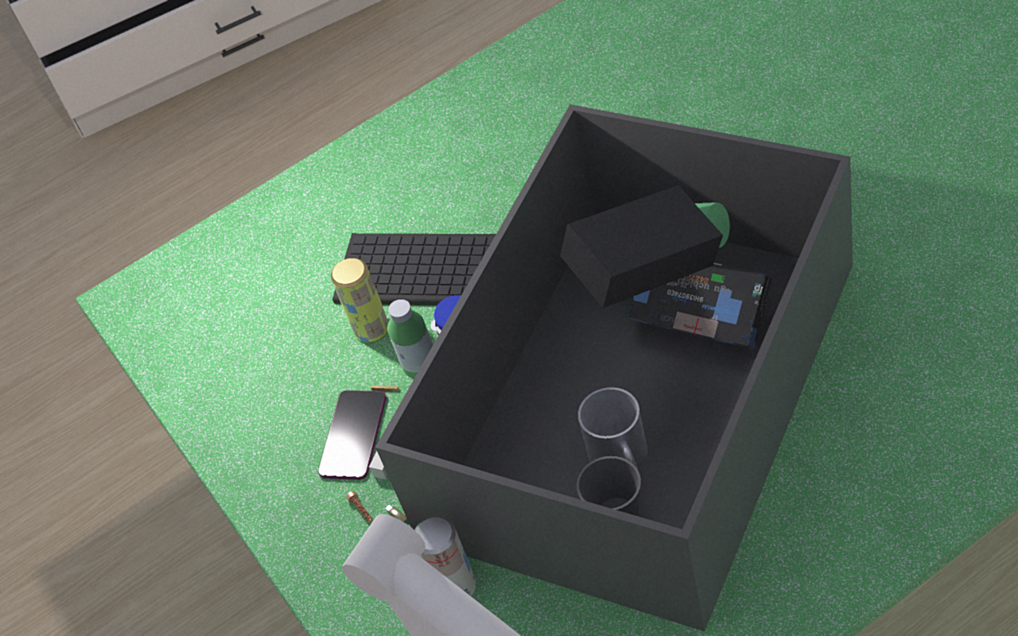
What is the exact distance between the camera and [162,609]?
3008 mm

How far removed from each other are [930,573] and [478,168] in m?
0.95

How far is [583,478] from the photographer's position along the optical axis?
2.00 meters

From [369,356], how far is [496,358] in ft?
0.73

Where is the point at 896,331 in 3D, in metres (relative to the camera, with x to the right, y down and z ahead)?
(0.523, 0.019, 2.139)

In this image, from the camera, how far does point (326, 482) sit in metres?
2.15

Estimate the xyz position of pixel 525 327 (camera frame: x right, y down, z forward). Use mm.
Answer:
(23, 13, 2219)

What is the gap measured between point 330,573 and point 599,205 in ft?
2.23

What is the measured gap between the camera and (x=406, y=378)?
88.31 inches

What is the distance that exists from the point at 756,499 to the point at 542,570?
0.29 metres

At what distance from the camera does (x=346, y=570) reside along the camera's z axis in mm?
1531

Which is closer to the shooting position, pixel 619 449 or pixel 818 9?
pixel 619 449

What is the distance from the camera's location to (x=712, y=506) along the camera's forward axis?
1817 mm

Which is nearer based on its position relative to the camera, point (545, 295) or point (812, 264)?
point (812, 264)

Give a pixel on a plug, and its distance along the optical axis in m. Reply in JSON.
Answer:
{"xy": [396, 513], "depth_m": 2.095}

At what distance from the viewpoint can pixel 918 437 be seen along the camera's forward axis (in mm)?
2031

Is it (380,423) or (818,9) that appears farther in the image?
(818,9)

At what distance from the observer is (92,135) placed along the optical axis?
12.793 ft
